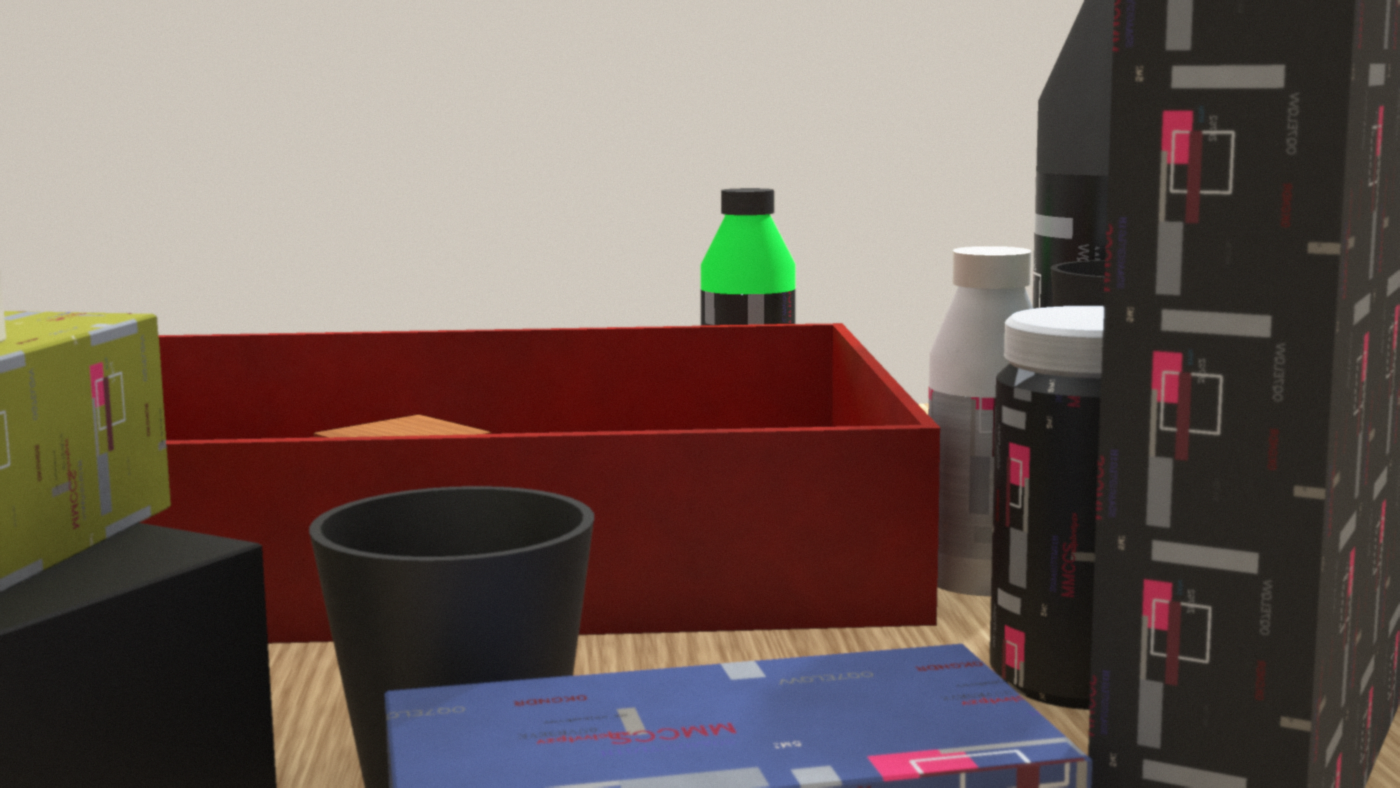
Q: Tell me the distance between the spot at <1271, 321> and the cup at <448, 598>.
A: Roughly 21.5 cm.
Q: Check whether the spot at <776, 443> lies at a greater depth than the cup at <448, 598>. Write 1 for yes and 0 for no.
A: 1
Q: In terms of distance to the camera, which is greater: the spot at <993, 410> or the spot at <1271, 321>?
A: The spot at <993, 410>.
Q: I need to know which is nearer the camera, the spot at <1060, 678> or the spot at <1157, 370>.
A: The spot at <1157, 370>.
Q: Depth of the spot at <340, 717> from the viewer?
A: Roughly 54.5 cm.
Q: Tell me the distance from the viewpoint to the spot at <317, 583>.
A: Roughly 61.3 cm.
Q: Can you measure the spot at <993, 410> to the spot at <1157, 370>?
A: Roughly 26.2 cm.
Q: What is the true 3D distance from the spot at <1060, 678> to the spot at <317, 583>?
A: Roughly 26.4 cm.
